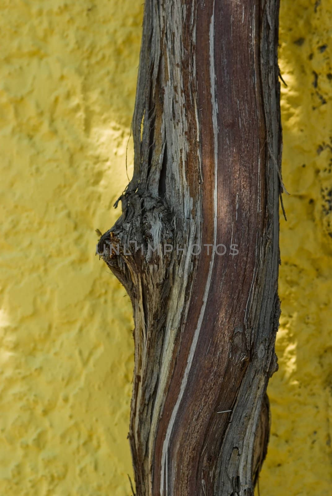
How far away does the knot on trunk at 138,237 sit from the point where this was shot (cm)? Number only.
=> 33.9
What distance separates the spot at 47,199 from the camera (cm)? Number only.
=> 44.1
please estimate depth for the spot at 62,13
I need it in cm. Number only.
=> 44.5
Find the depth of the spot at 264,215. I need it in cm. Number only.
=> 34.6
Tell me the distance between the camera and the spot at 270,230. I need it in cm. Number only.
=> 34.8
